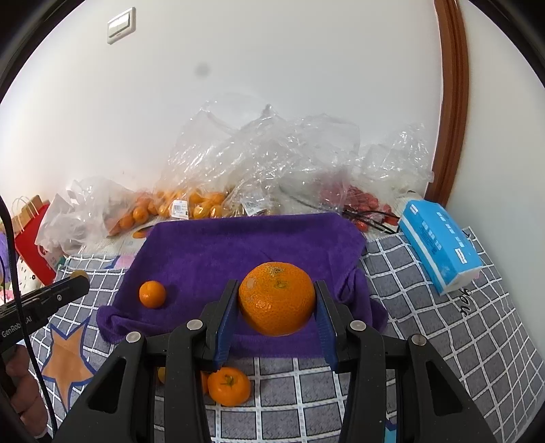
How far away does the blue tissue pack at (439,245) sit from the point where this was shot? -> Maybe 23.0 cm.
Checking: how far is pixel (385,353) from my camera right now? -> Somewhere near 6.2 cm.
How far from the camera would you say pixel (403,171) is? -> Around 36.6 cm.
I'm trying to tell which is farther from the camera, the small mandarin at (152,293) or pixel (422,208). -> I think pixel (422,208).
